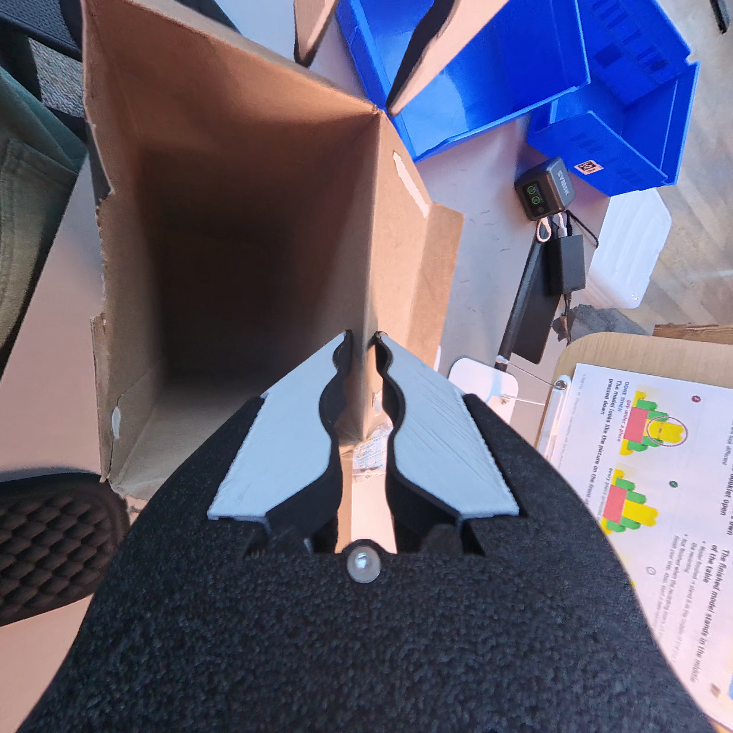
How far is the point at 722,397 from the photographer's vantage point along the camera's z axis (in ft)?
0.956

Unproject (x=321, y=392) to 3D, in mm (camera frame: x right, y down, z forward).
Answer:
(-14, 8, 97)

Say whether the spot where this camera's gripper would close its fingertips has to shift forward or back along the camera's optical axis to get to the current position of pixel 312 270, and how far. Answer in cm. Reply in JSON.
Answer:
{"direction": "forward", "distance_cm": 5.2}

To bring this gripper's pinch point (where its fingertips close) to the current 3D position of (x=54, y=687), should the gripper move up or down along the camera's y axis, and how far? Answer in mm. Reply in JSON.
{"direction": "down", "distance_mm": 59}

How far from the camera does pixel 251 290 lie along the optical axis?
306 mm

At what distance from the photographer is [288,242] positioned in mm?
254

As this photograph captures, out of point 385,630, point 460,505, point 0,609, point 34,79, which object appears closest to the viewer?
point 385,630

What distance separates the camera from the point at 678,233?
218.7 centimetres

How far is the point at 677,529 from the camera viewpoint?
11.53 inches

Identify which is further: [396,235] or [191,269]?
[191,269]

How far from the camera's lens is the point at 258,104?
12.3 cm

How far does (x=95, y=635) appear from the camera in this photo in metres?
0.047

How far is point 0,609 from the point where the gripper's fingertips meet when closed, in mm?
410

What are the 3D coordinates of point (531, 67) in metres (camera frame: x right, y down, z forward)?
(0.242, -0.439, 0.451)

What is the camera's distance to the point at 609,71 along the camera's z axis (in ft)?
1.837

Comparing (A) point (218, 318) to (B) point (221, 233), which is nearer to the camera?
(B) point (221, 233)

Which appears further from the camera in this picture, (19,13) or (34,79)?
(34,79)

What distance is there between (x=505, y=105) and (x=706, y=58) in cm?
314.3

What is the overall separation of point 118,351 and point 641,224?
1.602 metres

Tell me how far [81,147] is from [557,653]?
1.642ft

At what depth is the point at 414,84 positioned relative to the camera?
4.91 inches

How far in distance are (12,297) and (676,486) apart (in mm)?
626

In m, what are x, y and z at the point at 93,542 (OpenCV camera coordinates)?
(-0.261, 0.169, 0.295)

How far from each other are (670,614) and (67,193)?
0.684m

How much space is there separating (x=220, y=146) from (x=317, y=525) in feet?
0.571

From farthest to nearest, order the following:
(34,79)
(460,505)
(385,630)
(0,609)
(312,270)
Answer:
(34,79) → (0,609) → (312,270) → (460,505) → (385,630)

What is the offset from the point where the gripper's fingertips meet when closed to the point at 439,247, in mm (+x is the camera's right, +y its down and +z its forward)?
(50, -67, 56)
